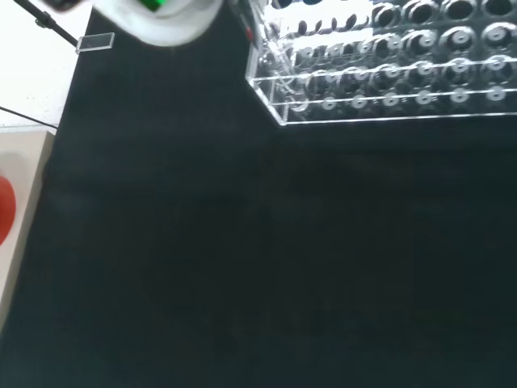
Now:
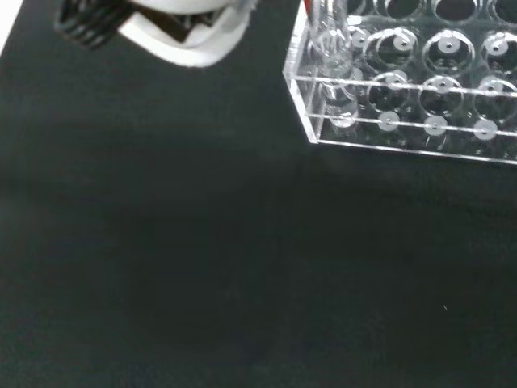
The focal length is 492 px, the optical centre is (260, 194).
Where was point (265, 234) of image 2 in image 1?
[255, 190]
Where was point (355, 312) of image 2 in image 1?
[317, 229]
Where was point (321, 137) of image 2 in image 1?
[288, 120]
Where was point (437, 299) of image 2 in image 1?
[368, 212]
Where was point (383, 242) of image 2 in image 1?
[332, 182]
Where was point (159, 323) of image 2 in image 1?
[192, 257]
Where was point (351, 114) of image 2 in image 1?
[303, 101]
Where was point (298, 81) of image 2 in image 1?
[257, 82]
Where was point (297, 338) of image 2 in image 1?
[281, 251]
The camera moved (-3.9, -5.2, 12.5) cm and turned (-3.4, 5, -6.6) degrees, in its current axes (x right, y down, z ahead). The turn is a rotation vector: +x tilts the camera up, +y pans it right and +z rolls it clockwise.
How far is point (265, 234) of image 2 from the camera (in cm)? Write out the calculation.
Same point in image 1: (255, 190)
Lens distortion: small
With the camera's turn undone = (255, 190) rotated by (3.4, -5, 6.6) degrees = (214, 158)
Parallax in y = 158 − 234 = -76 px
Pixels from centre = 158 − 194 = -36 px
Depth = (focal length × move down − pixels from centre × move ahead) / parallax = (492 × (-5.2) − (-36) × 12.5) / (-76) = (-2558.4 − (-450)) / (-76) = -2108.4 / (-76) = 27.7 cm
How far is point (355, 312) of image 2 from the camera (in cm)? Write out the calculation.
Same point in image 1: (317, 229)
Lens distortion: small
With the camera's turn undone = (317, 229) rotated by (3.4, -5, 6.6) degrees = (271, 203)
Parallax in y = 203 − 312 = -109 px
Pixels from centre = 203 − 194 = 9 px
Depth = (focal length × move down − pixels from centre × move ahead) / parallax = (492 × (-5.2) − 9 × 12.5) / (-109) = (-2558.4 − 112.5) / (-109) = -2670.9 / (-109) = 24.5 cm
